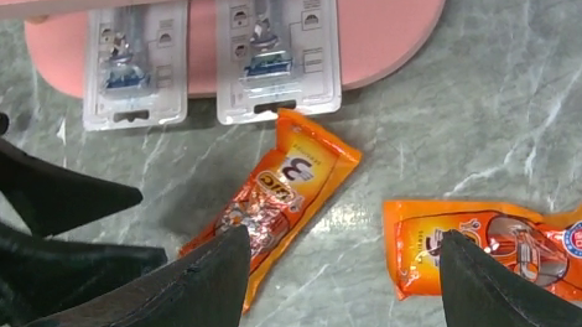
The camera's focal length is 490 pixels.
Suppose the image were accidentally flipped left-to-right. On which side of centre would the snack packets at (516, 247) then be, left or right?
Left
Suppose the snack packets at (516, 247) is moved to where the razor packs at (135, 65) now sits. Which way does it go in the image, right or left?
Left
If a spotlight crossed the photo starting at the left edge, would it light the razor packs at (135, 65) after or before lighting the centre?
Before
A scan reads the image's pixels row by row starting from the bottom. Which does it reach first, the razor packs at (135, 65) or the snack packets at (516, 247)?
The snack packets
Taking image rows numbered from the top, is the row of the snack packets at (516, 247) minus the row of the razor packs at (135, 65) positive or negative?
Positive
